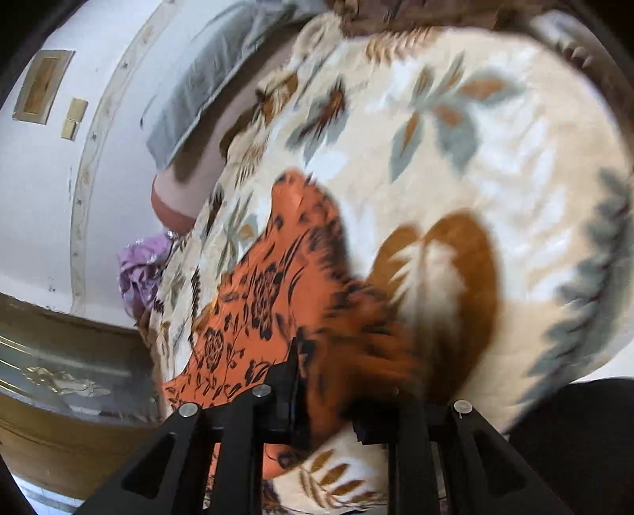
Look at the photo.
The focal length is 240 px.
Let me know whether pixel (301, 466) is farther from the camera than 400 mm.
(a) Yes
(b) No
b
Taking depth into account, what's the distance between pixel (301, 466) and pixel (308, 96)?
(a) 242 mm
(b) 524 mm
b
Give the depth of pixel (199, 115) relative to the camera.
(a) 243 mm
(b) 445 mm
b
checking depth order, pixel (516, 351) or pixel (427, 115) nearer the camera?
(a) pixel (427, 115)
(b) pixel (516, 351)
b
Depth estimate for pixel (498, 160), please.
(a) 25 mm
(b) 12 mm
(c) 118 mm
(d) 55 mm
c
